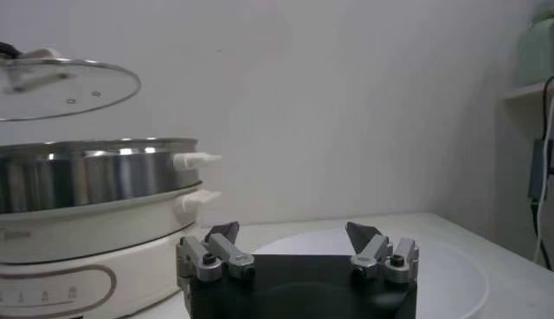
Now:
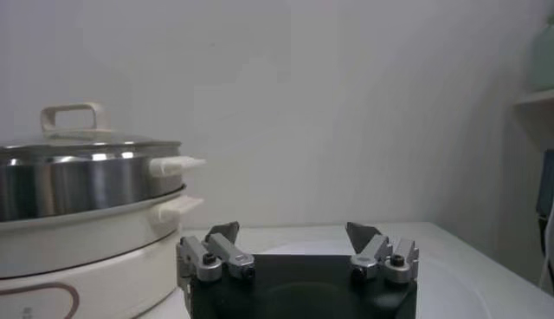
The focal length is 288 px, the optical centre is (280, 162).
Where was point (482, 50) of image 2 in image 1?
[472, 48]
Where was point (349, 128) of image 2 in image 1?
[349, 125]
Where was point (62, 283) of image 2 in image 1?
[101, 265]
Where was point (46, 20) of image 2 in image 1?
[55, 30]
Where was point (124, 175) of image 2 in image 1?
[148, 168]
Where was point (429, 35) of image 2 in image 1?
[422, 35]
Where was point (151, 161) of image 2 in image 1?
[175, 156]
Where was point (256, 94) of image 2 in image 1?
[260, 95]
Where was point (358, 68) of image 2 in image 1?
[357, 68]
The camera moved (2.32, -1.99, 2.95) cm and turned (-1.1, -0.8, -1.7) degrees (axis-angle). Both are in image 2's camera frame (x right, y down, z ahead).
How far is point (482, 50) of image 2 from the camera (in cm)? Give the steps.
Same point in image 1: (472, 48)
Lens distortion: small
Without the rotation = (472, 48) rotated by (1.1, 0.8, 1.7) degrees = (483, 46)
Parallax in y = 46 - 50 = -4 px, too small to triangulate
Depth by eye ≈ 64.4 cm
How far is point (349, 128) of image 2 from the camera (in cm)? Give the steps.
Same point in image 1: (349, 125)
Lens distortion: small
Without the rotation = (349, 125) rotated by (1.1, 0.8, 1.7) degrees = (355, 121)
Parallax in y = 121 - 128 = -7 px, too small to triangulate
Depth by eye ≈ 71.0 cm
